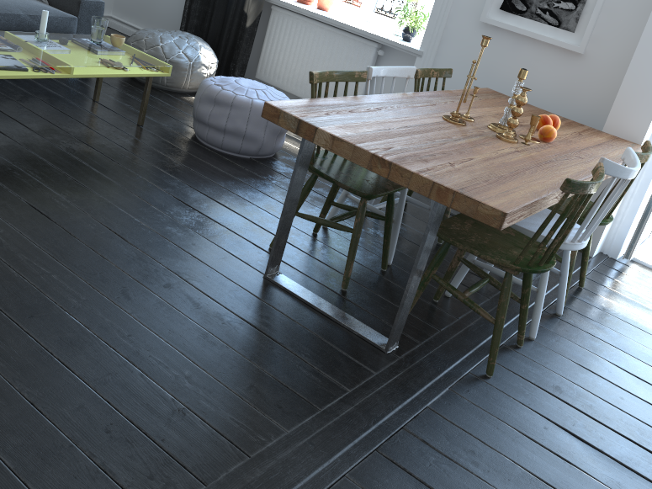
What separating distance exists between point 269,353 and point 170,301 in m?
0.42

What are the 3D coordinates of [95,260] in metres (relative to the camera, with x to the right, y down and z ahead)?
(-0.88, 0.06, 2.81)

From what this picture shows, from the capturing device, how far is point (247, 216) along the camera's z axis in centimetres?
358

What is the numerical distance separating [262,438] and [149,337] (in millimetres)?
549

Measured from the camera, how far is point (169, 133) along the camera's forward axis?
4374 millimetres

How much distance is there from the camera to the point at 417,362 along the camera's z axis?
2.80m

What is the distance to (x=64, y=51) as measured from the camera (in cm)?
1106

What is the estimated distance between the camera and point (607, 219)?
362cm

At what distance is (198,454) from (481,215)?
1.11 metres

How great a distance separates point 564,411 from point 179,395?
1.42 meters

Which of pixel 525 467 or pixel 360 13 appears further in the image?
pixel 360 13

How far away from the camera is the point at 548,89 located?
4.56 metres

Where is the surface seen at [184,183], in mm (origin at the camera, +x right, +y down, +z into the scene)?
(-721, -313, 3746)

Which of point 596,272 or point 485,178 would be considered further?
point 596,272

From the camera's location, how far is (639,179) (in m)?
4.36

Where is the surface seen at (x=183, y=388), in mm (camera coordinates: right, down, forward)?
(-432, 433, 2285)

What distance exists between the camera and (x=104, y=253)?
9.43 feet

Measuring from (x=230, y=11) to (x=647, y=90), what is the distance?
310cm

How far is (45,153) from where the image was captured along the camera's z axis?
11.8 feet

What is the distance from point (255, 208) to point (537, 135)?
1436mm

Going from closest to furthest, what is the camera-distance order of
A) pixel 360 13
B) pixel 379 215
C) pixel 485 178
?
pixel 485 178 → pixel 379 215 → pixel 360 13

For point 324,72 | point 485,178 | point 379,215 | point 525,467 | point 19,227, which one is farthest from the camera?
point 379,215

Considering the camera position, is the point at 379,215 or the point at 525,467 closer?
the point at 525,467
